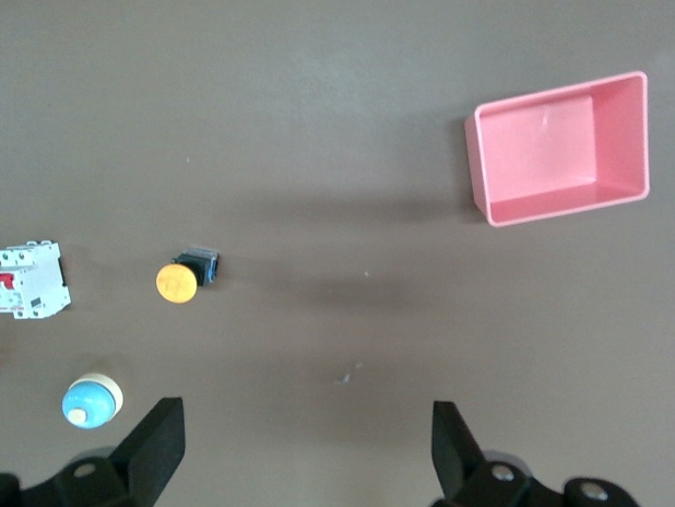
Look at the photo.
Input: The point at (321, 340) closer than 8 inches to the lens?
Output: no
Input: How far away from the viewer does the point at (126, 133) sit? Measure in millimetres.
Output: The camera is 448 millimetres from the point at (126, 133).
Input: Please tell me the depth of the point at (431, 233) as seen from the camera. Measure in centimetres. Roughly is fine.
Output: Depth: 46 centimetres.
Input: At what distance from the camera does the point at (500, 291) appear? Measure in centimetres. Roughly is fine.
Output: The point at (500, 291) sits about 48 centimetres away.
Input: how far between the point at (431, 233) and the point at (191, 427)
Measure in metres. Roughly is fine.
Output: About 0.39 metres apart.
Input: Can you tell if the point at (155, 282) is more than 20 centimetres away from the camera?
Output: yes
